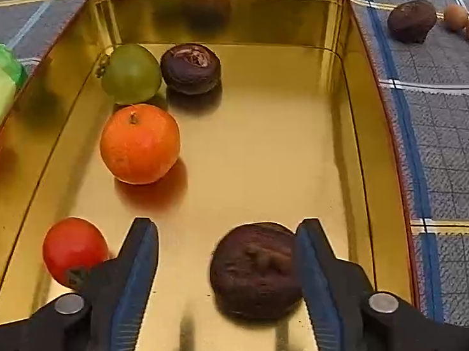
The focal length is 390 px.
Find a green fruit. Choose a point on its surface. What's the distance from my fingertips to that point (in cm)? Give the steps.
Where the fingertips would meet: pixel (227, 231), depth ~ 13.1 cm
Green fruit: pixel (132, 73), depth ~ 22.3 cm
Ahead = object depth - fingertip depth = 22.3 - 13.1 = 9.2 cm
Right of the fingertips ~ -5.6 cm
Down from the fingertips ~ -6.7 cm
Distance = sqrt(ahead**2 + right**2 + down**2) = sqrt(9.2**2 + (-5.6)**2 + (-6.7)**2) = 12.7 cm
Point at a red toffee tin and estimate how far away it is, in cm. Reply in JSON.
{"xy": [370, 103], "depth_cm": 18.4}
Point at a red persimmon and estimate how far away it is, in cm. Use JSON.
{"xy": [74, 249], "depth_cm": 14.5}
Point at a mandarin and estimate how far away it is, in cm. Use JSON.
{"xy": [139, 143], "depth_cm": 18.2}
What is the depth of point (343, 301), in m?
0.08
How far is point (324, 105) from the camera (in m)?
0.24
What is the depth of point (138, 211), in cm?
19.2
